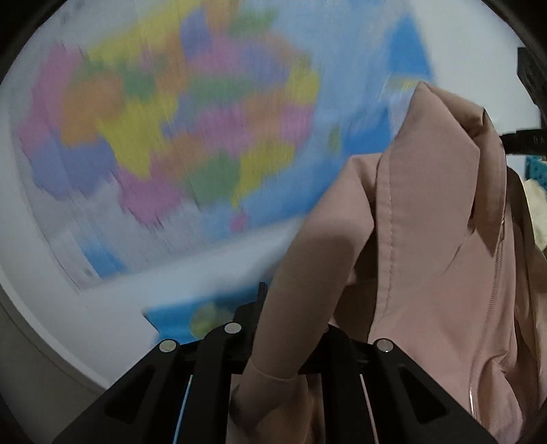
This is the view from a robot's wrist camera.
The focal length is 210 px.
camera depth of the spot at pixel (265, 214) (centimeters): 30.8
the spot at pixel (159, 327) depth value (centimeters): 42.2
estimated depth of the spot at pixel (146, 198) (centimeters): 27.7
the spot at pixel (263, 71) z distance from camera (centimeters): 20.6
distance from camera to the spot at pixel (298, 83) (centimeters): 21.7
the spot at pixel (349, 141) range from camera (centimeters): 26.5
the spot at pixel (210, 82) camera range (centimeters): 20.7
